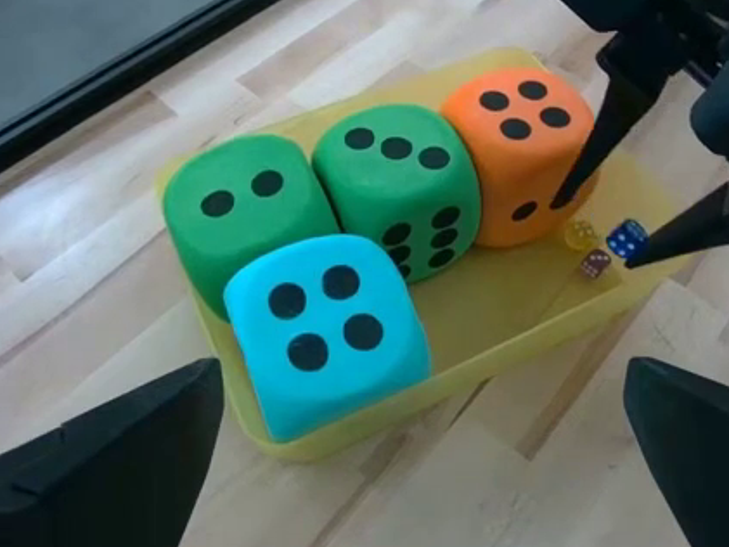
Operator: Need to know the nearer one: the yellow tray located at [511, 317] or the teal die located at [324, 329].
Robot: The teal die, it seems.
Operator: What's the length of the vector from the dice located at [393, 186] to the orange die located at [520, 130]? Roughly is fine.
Robot: Just about 8cm.
Operator: Give me the difference in range between point [21, 12] and the dice located at [393, 186], the first being farther. Roughly is fine.
Robot: I'd say 26cm.
Operator: Point [61, 492] is how far from the camera? Roughly is fine.
Robot: That's 6cm.
Operator: Looking at this photo, is point [416, 454] or point [296, 128] farther from where the picture was taken?
Robot: Farther: point [296, 128]
